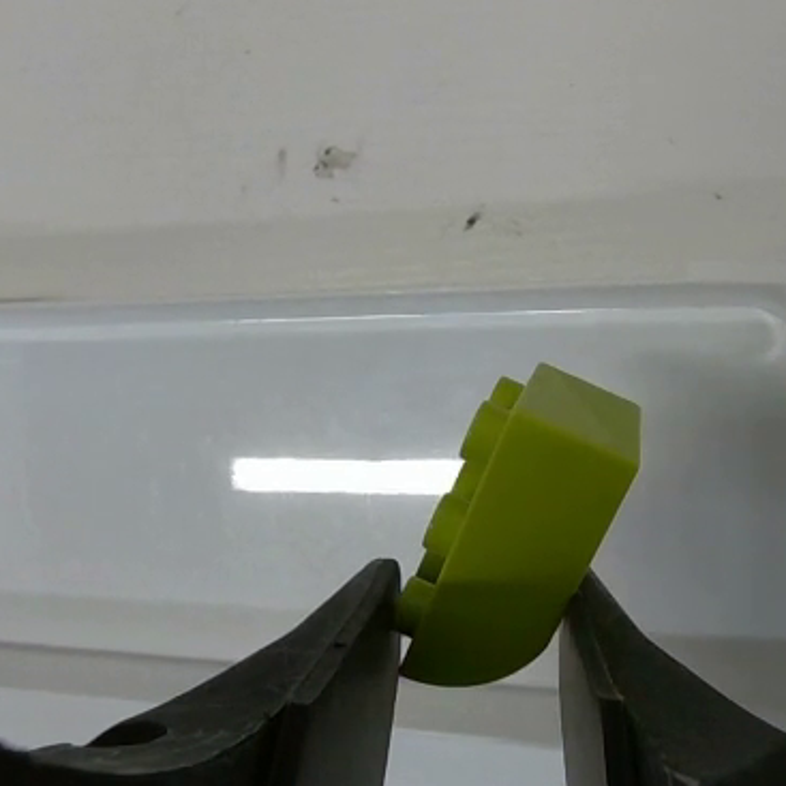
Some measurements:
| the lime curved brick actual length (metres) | 0.052 |
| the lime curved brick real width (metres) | 0.024 |
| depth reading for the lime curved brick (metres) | 0.117 |
